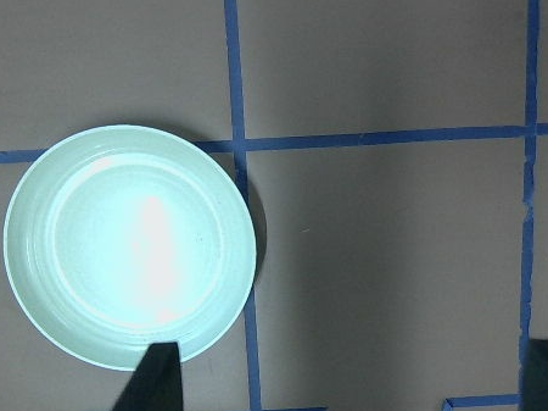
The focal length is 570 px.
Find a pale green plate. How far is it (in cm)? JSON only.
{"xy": [130, 244], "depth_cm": 46.5}
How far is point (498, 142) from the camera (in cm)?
46.6
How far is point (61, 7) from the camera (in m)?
0.433
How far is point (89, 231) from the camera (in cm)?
46.1
